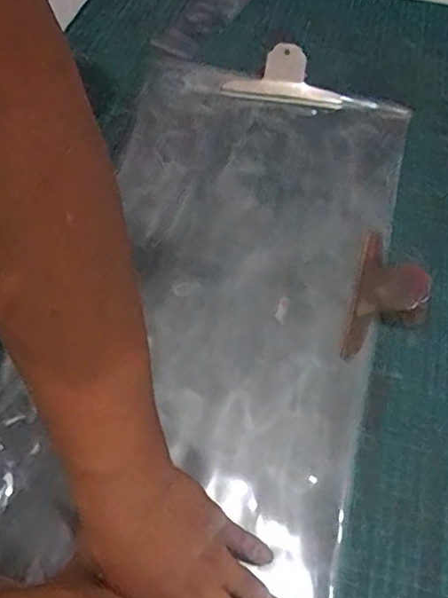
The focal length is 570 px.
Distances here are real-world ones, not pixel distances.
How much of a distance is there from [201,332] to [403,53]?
0.494 m

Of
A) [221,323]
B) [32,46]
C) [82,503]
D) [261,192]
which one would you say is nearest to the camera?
[32,46]

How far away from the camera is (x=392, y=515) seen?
433 millimetres

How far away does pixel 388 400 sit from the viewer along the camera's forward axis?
1.584 ft

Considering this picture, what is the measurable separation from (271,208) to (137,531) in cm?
37.3

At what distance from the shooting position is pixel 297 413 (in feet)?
1.554

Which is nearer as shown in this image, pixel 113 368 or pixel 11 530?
pixel 113 368

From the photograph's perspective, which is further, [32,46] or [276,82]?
[276,82]

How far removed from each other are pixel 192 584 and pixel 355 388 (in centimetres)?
21.5

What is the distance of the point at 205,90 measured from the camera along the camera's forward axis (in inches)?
25.98

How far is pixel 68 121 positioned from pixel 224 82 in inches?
19.02

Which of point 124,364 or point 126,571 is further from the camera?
point 126,571

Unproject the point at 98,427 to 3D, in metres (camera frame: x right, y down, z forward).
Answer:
(-0.063, 0.064, 0.288)

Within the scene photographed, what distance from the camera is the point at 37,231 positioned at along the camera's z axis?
225 mm

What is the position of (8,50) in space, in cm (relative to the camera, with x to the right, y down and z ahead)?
(-8.0, -9.3, 21.0)

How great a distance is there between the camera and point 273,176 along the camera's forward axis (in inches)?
24.38

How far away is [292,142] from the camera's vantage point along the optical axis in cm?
63.3

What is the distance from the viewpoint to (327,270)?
1.805ft

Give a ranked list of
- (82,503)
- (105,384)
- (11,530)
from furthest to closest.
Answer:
(11,530)
(82,503)
(105,384)

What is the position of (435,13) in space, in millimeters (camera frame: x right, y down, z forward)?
(292, -395, 780)

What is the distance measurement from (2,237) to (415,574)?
366 millimetres

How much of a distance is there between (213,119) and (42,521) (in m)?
0.447

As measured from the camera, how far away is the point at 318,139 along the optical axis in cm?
63.3
